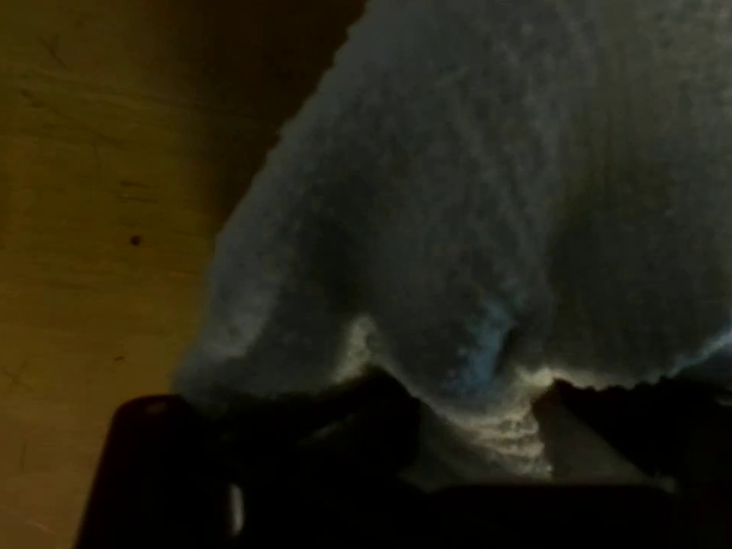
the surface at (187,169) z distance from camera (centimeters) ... 24
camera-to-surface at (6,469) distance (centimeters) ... 26
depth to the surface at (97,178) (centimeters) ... 24
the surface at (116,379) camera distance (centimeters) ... 26
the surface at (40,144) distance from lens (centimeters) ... 23
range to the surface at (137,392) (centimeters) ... 26
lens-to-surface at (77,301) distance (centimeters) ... 25
